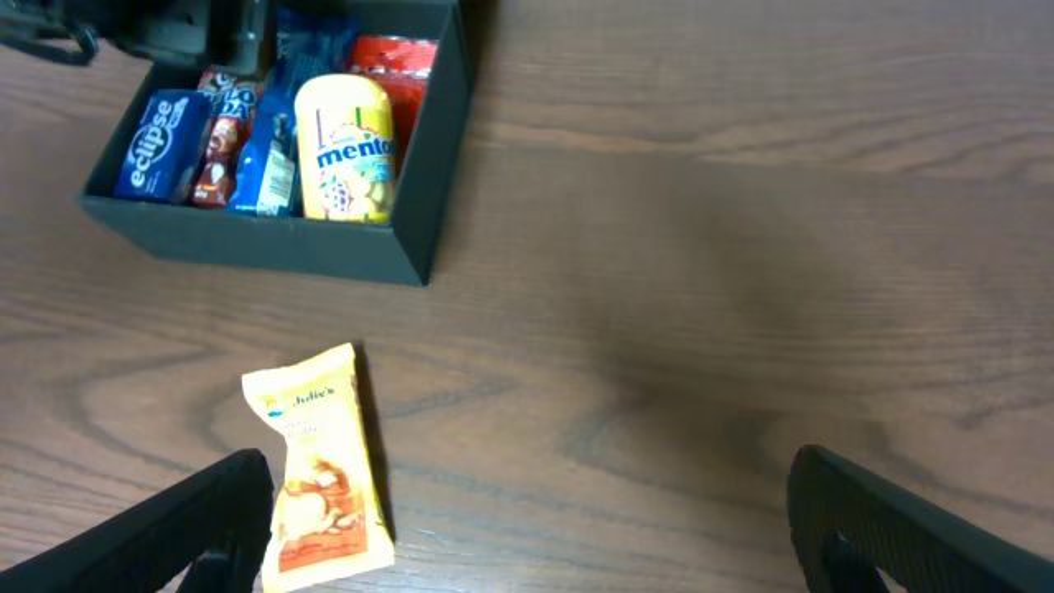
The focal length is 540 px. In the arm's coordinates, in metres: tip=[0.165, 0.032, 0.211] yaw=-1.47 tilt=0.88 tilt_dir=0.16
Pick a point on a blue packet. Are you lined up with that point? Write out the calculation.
Blue packet: pixel (162, 157)
Spot straight below the gripper: (550, 531)
Offset right in the picture ≈ -0.234 m
Offset up in the picture ≈ 0.207 m
Picture right, in the arm's axes = (cos(yaw), sin(yaw)) = (cos(-1.47), sin(-1.47)) = (0.101, -0.995)
Picture up, in the arm's axes = (-sin(yaw), cos(yaw)) = (0.995, 0.101)
Move = offset right × picture right + offset up × picture up = -0.234 × (0.101, -0.995) + 0.207 × (0.995, 0.101) = (0.182, 0.254) m
Goal = tip + move = (0.165, 0.032) + (0.182, 0.254) = (0.347, 0.286) m
Length of the move = √(0.182² + 0.254²) = 0.312 m
Lined up (within 0.02 m)? 0.312 ≥ 0.02, so no
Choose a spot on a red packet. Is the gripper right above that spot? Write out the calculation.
Red packet: pixel (392, 60)
Spot straight below the gripper: (550, 531)
Offset right in the picture ≈ -0.108 m
Offset up in the picture ≈ 0.307 m
Picture right, in the arm's axes = (cos(yaw), sin(yaw)) = (cos(-1.47), sin(-1.47)) = (0.101, -0.995)
Picture up, in the arm's axes = (-sin(yaw), cos(yaw)) = (0.995, 0.101)
Move = offset right × picture right + offset up × picture up = -0.108 × (0.101, -0.995) + 0.307 × (0.995, 0.101) = (0.295, 0.138) m
Goal = tip + move = (0.165, 0.032) + (0.295, 0.138) = (0.460, 0.170) m
Length of the move = √(0.295² + 0.138²) = 0.326 m
Lined up (within 0.02 m)? 0.326 ≥ 0.02, so no
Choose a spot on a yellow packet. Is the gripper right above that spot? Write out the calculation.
Yellow packet: pixel (331, 541)
Spot straight below the gripper: (550, 531)
Offset right in the picture ≈ -0.114 m
Offset up in the picture ≈ -0.006 m
Picture right, in the arm's axes = (cos(yaw), sin(yaw)) = (cos(-1.47), sin(-1.47)) = (0.101, -0.995)
Picture up, in the arm's axes = (-sin(yaw), cos(yaw)) = (0.995, 0.101)
Move = offset right × picture right + offset up × picture up = -0.114 × (0.101, -0.995) + (-0.006) × (0.995, 0.101) = (-0.017, 0.113) m
Goal = tip + move = (0.165, 0.032) + (-0.017, 0.113) = (0.148, 0.145) m
Length of the move = √((-0.017)² + 0.113²) = 0.114 m
Lined up (within 0.02 m)? 0.114 ≥ 0.02, so no
